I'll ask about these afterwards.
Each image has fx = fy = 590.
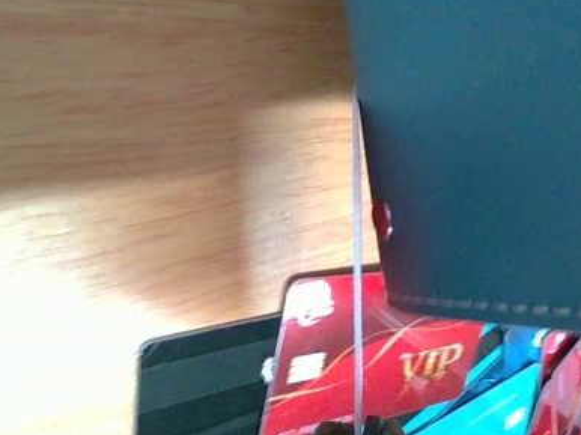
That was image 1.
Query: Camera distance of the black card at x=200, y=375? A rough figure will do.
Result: The camera is 144 mm from the black card at x=200, y=375.
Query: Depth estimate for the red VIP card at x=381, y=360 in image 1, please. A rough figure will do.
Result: Looks like 178 mm.
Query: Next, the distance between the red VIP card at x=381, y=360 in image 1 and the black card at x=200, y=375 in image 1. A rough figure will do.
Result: Roughly 60 mm in a straight line.
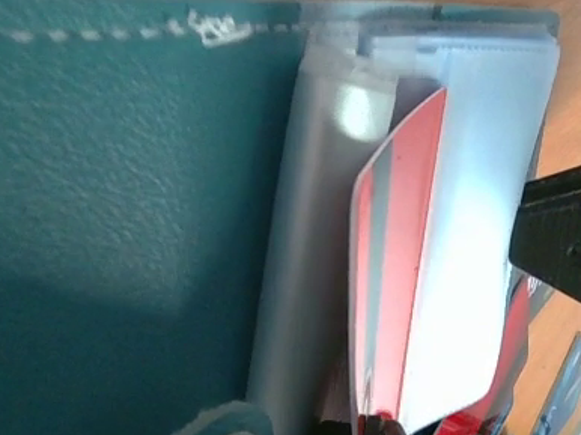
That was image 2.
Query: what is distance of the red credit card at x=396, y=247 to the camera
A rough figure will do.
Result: 105 mm, roughly.
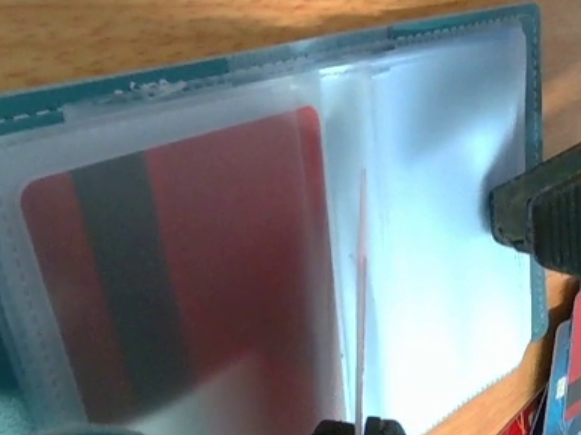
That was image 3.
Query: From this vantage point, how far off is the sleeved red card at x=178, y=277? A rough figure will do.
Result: The camera is 102 mm from the sleeved red card at x=178, y=277.
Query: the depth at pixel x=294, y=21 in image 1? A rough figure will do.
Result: 123 mm.
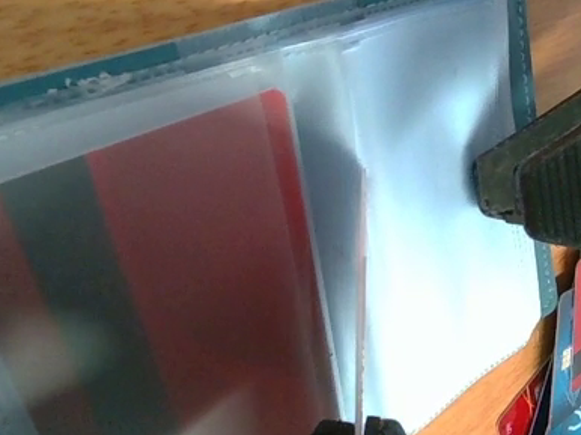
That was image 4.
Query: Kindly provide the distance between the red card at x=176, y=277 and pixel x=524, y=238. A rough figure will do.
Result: I get 106 mm.
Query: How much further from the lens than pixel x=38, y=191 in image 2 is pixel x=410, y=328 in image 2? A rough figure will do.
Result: Close to 61 mm.
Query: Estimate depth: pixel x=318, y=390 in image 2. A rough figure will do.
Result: The camera is 96 mm from pixel x=318, y=390 in image 2.
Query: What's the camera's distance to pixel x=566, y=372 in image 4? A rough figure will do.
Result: Estimated at 205 mm.
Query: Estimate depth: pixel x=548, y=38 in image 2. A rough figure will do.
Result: That's 121 mm.
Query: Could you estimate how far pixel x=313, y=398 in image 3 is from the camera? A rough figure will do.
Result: Roughly 126 mm from the viewpoint.
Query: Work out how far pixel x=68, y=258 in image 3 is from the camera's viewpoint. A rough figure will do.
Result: The depth is 92 mm.
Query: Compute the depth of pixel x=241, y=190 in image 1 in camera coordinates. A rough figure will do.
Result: About 131 mm from the camera.
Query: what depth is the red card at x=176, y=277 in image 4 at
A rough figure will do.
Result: Roughly 103 mm.
